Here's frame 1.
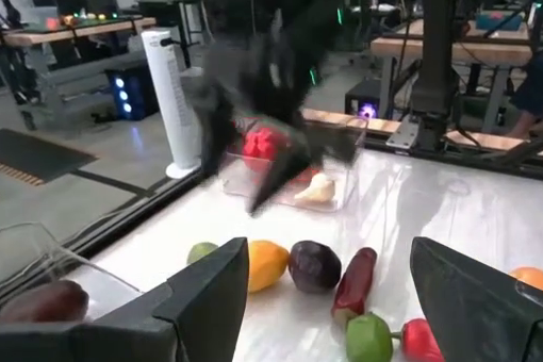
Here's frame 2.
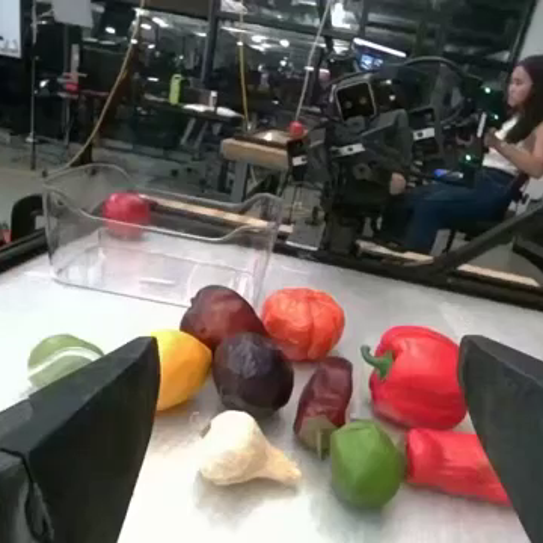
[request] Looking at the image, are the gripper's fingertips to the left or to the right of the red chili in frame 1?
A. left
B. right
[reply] A.
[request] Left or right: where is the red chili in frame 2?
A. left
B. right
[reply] B.
